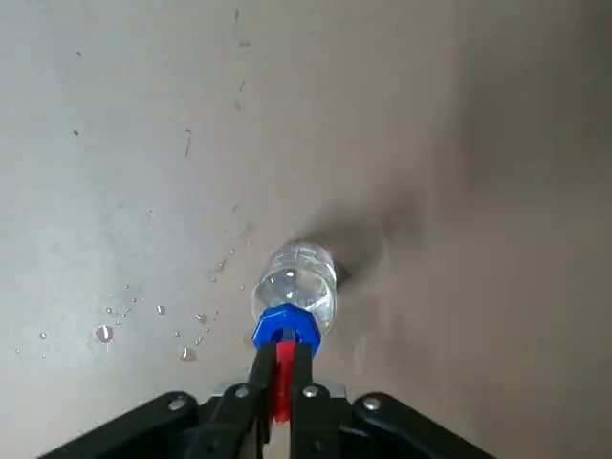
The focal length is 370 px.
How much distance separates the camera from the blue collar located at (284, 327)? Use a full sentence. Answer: Looking through the camera, the blue collar located at (284, 327) is about 191 millimetres away.
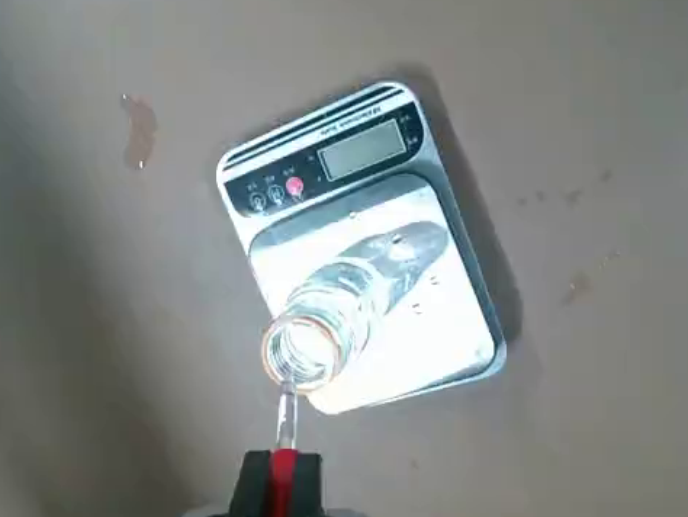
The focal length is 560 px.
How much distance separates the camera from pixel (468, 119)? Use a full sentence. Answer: Looking through the camera, pixel (468, 119) is about 365 millimetres away.
